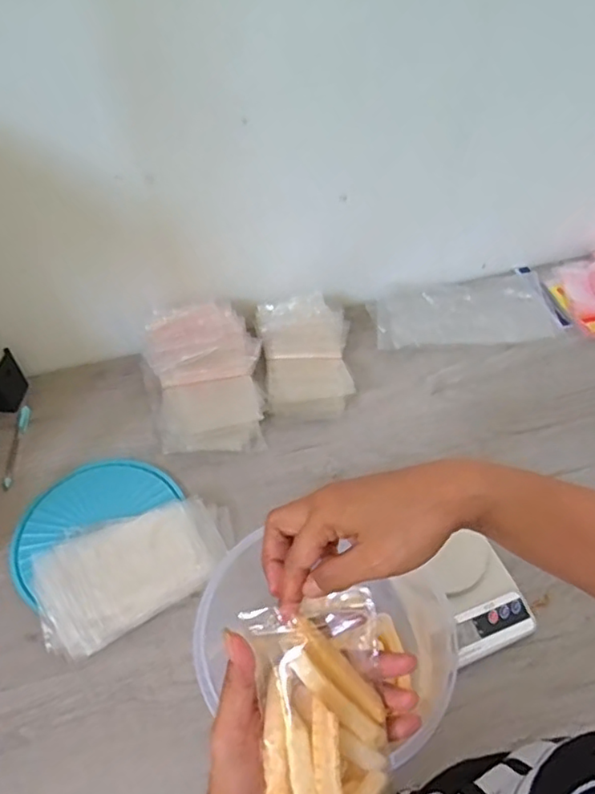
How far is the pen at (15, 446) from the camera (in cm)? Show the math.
Edges: (27, 404), (3, 489)
True span across the view ≈ 11.9 cm
Apparent span = √((27 − 3)² + (489 − 404)²) = 88 px
Focal length ≈ 590 px
Distance = focal length × true span ÷ apparent span = 590 × 11.9 ÷ 88 = 79.8 cm
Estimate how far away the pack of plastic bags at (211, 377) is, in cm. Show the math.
Edges: (203, 302), (203, 451)
True span across the view ≈ 20.1 cm
Apparent span = 451 − 302 = 149 px
Distance = focal length × true span ÷ apparent span = 590 × 20.1 ÷ 149 = 79.6 cm
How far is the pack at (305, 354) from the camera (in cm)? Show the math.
Edges: (306, 294), (307, 416)
True span across the view ≈ 17.5 cm
Apparent span = √((307 − 306)² + (416 − 294)²) = 122 px
Distance = focal length × true span ÷ apparent span = 590 × 17.5 ÷ 122 = 84.6 cm
